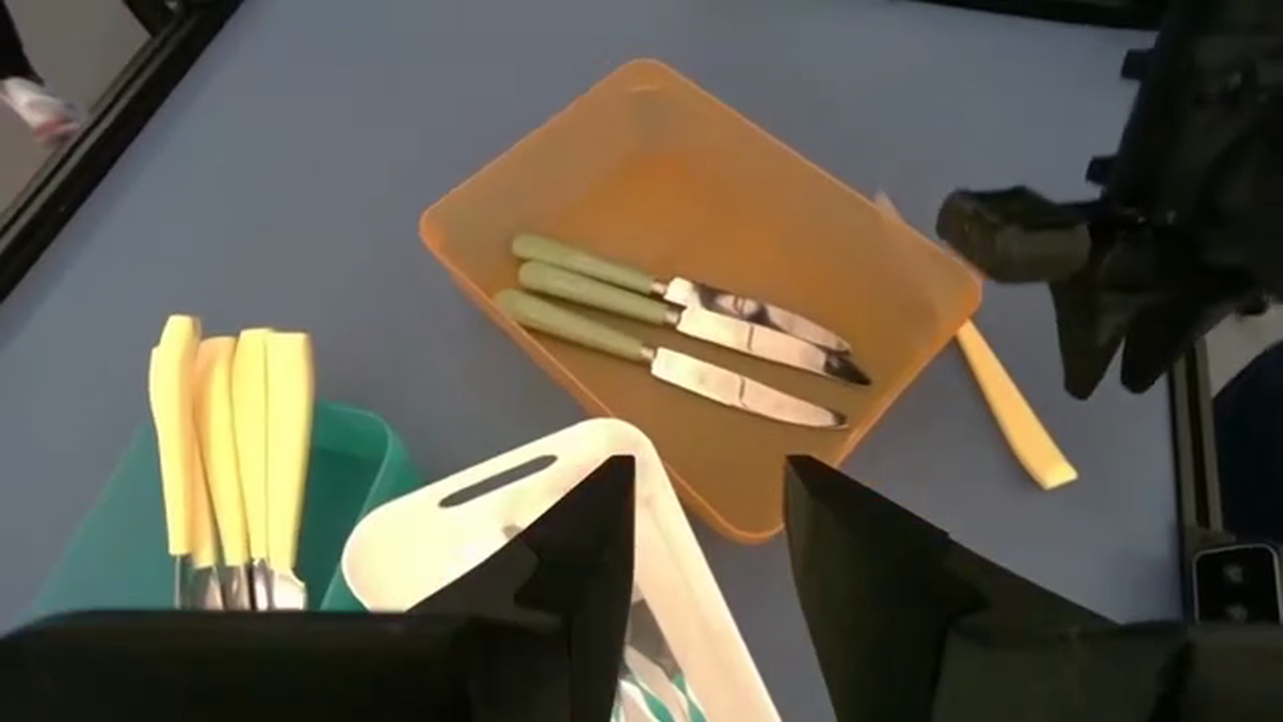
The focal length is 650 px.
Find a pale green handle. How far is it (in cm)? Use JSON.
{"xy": [532, 247], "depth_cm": 41.0}
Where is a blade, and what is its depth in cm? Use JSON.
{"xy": [718, 384], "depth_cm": 37.8}
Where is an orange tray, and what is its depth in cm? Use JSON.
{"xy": [648, 177], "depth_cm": 44.5}
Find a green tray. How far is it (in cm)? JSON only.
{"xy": [113, 572], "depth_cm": 29.8}
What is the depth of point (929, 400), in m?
0.377
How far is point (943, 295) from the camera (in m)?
0.358
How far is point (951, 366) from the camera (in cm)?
38.5
